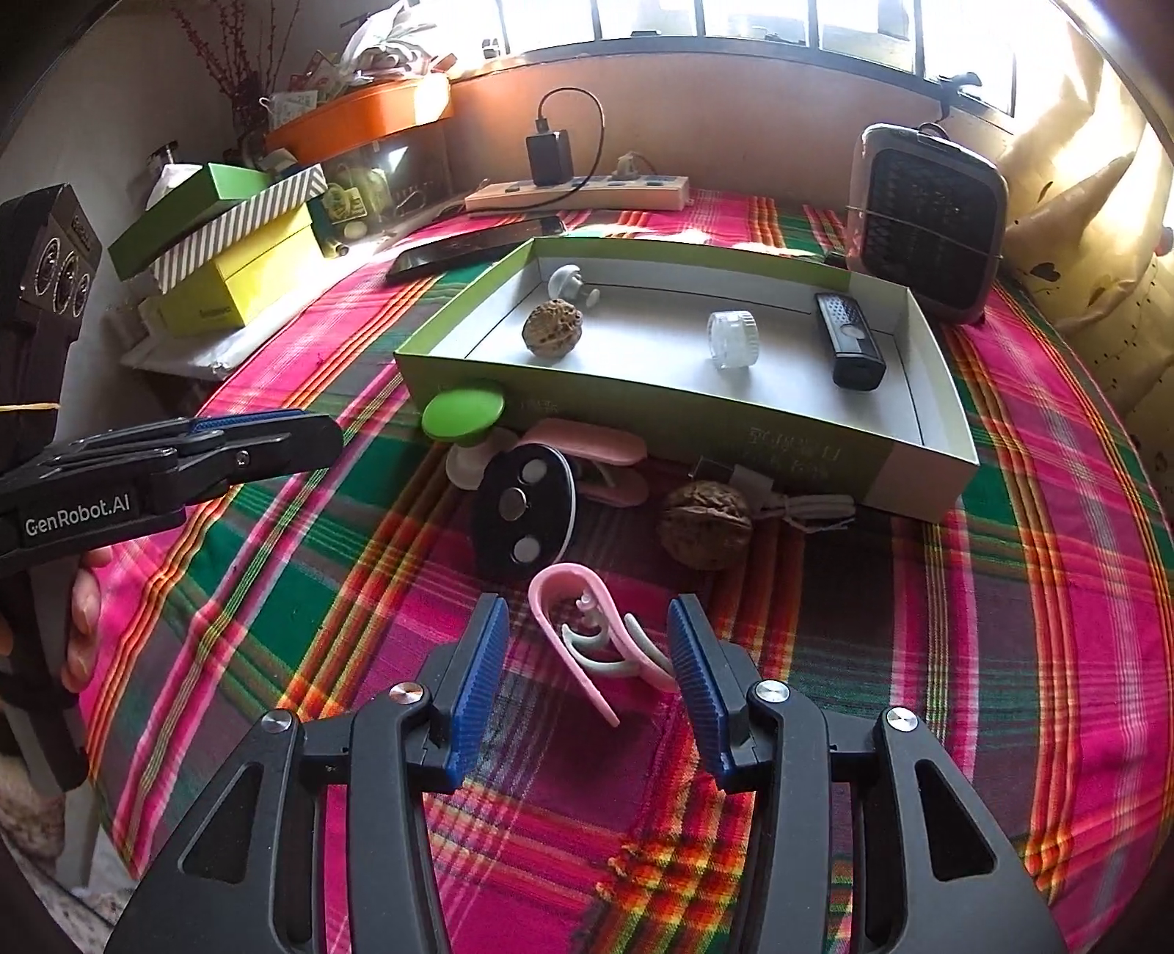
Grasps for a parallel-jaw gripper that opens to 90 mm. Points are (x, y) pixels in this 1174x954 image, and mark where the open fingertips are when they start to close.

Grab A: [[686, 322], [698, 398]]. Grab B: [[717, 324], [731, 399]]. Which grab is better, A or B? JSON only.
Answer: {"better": "B", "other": "slips"}

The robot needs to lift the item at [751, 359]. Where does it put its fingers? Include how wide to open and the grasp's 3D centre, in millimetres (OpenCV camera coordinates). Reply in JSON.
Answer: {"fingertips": [[684, 350], [776, 364]], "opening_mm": 46, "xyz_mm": [71, -66, 204]}

